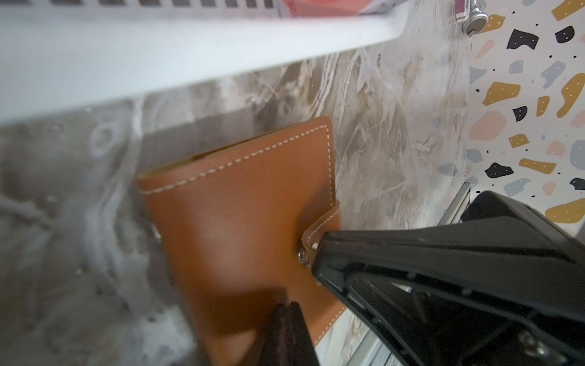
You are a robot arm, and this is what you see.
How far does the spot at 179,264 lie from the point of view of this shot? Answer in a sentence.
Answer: The distance from the camera to the spot at 179,264 is 6.5 centimetres.
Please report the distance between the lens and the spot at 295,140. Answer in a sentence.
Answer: Relative to the camera, the spot at 295,140 sits at a depth of 8.8 centimetres.
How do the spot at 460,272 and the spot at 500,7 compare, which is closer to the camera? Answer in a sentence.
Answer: Of the two, the spot at 460,272 and the spot at 500,7, the one nearest the camera is the spot at 460,272.
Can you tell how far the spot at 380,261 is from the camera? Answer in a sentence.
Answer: The camera sees the spot at 380,261 at a depth of 7.9 centimetres.
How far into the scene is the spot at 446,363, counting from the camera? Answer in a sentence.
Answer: Judging by eye, the spot at 446,363 is 8.7 centimetres from the camera.
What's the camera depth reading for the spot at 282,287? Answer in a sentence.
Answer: In this image, the depth of the spot at 282,287 is roughly 9.4 centimetres.
